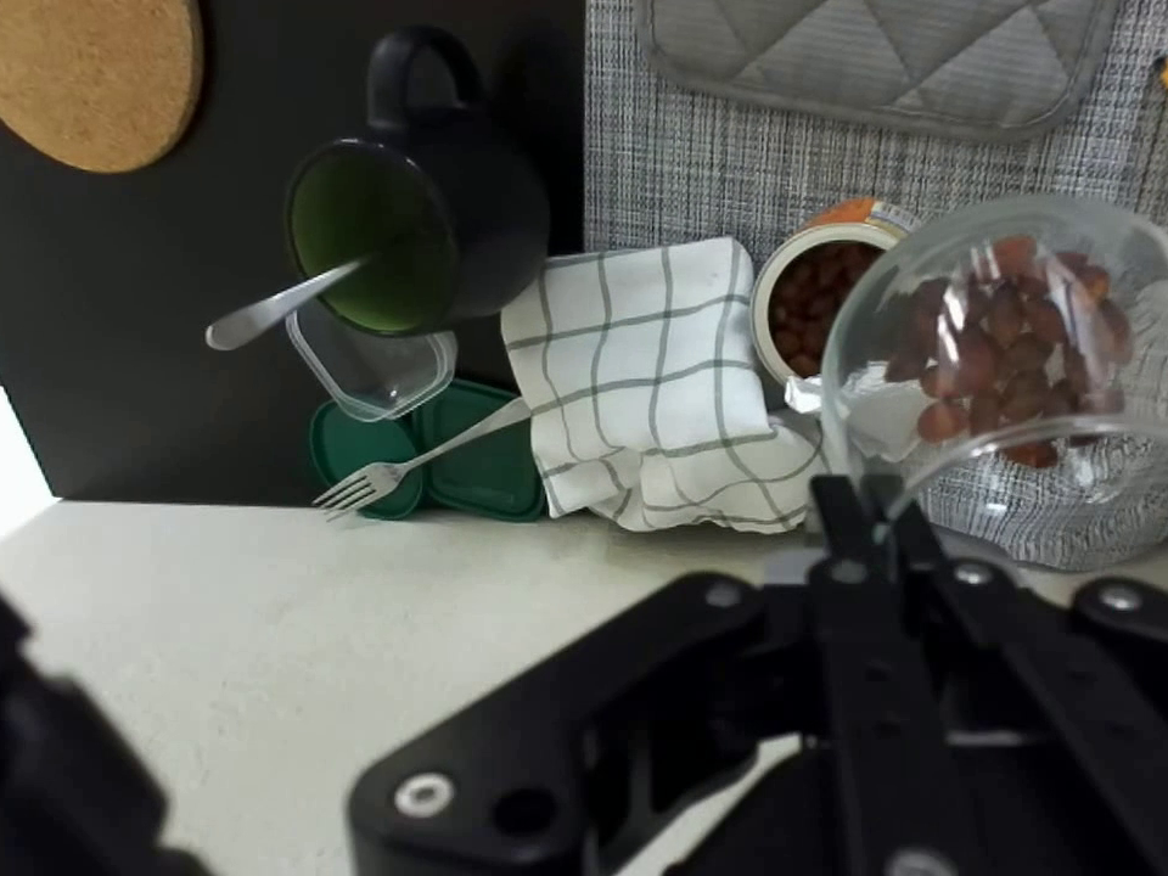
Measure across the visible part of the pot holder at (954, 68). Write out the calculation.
Actual size ≈ 19.5 cm
Edges: (661, 71), (1096, 71)
Size in pixels = 1096 - 661 = 435 px
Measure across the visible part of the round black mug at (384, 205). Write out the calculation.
Actual size ≈ 11.5 cm
Edges: (293, 258), (507, 136)
Size in pixels = √((507 - 293)² + (258 - 136)²) = 246 px
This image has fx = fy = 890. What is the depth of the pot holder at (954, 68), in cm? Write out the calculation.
Distance from the camera = focal length × actual size / size in pixels = 890 × 19.5 / 435 = 39.9 cm
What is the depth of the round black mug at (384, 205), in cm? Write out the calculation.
Distance from the camera = focal length × actual size / size in pixels = 890 × 11.5 / 246 = 41.6 cm
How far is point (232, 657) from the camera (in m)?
0.52
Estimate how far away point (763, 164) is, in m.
0.44
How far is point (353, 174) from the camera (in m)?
0.39
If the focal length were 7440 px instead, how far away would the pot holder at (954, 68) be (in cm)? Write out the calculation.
Distance from the camera = focal length × actual size / size in pixels = 7440 × 19.5 / 435 = 333.5 cm
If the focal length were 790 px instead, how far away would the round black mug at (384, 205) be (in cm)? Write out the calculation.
Distance from the camera = focal length × actual size / size in pixels = 790 × 11.5 / 246 = 36.9 cm
